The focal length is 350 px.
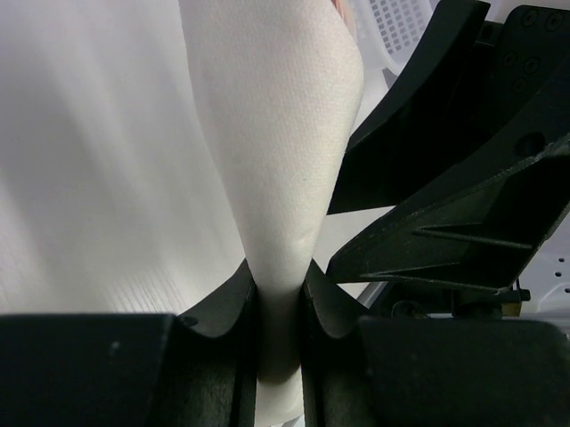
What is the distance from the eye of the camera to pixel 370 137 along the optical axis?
158mm

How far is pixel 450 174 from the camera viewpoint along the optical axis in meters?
0.13

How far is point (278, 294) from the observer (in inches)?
3.96

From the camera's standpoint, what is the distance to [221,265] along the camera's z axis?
11.21 inches

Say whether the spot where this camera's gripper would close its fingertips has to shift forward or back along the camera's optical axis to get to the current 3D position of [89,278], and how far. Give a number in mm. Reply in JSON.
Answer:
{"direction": "forward", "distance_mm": 61}

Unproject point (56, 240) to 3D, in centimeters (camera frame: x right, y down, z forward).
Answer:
(-13.4, 1.5, 20.1)

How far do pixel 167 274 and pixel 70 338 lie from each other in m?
0.23

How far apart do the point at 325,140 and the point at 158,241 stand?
0.19 m

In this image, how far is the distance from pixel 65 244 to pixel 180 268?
0.08m

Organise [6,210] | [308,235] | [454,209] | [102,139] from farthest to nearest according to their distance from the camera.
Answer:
1. [102,139]
2. [6,210]
3. [454,209]
4. [308,235]

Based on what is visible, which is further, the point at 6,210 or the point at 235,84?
the point at 6,210

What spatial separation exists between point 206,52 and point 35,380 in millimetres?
75

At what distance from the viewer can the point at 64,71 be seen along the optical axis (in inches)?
8.77

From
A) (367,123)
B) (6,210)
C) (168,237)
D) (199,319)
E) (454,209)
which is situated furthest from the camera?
(168,237)

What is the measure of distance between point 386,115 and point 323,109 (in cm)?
8.4

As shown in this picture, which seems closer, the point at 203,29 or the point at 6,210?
the point at 203,29

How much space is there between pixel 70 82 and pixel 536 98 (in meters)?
0.25

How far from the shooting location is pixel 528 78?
13.8 cm

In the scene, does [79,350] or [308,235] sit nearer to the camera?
[79,350]

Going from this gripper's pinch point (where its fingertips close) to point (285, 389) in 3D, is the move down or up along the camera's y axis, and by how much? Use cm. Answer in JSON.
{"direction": "down", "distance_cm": 3.7}

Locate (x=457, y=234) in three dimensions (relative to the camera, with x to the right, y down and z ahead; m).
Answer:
(0.065, 0.007, 0.133)

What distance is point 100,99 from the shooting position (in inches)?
9.32

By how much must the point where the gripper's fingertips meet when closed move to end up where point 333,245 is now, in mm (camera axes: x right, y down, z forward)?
(58, 16, 257)

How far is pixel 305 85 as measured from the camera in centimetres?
8.2

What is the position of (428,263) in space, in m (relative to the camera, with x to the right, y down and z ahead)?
(0.058, 0.020, 0.142)

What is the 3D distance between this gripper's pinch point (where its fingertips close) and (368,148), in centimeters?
6.5

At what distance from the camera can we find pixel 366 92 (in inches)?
21.79
